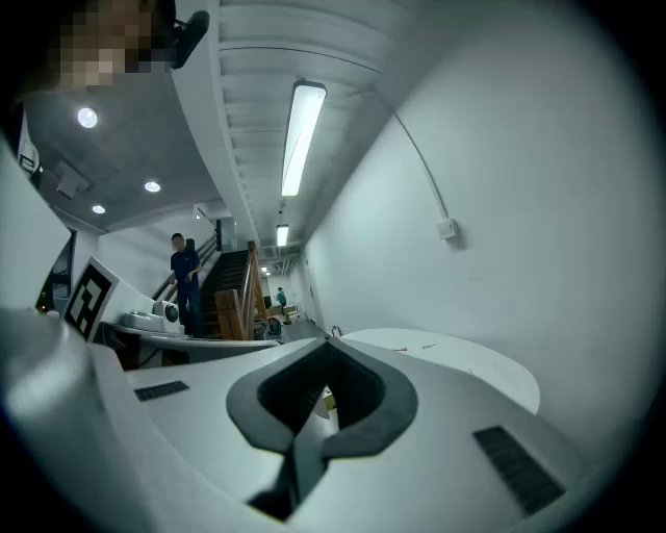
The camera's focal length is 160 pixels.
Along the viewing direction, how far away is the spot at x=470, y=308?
The depth is 0.626 meters.

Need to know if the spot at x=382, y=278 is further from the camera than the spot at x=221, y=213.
no

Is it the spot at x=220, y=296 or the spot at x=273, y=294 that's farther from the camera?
The spot at x=273, y=294 is farther.

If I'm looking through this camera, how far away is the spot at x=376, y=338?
I'd estimate 1.006 meters.

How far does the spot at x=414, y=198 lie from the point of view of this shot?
About 0.858 meters.

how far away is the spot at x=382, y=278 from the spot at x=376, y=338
Around 0.512 meters, point to point.

